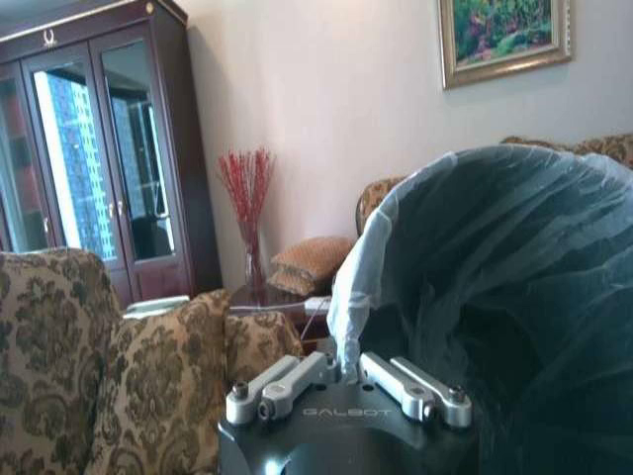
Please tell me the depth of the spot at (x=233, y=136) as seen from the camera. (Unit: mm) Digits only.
2406

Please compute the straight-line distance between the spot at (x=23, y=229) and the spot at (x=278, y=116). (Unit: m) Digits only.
1.986

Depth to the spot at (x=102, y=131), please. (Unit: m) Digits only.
2.089

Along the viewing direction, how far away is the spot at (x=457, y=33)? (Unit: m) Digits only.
2.126

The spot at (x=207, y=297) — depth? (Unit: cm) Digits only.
106.4

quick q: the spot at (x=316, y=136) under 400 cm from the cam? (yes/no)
yes

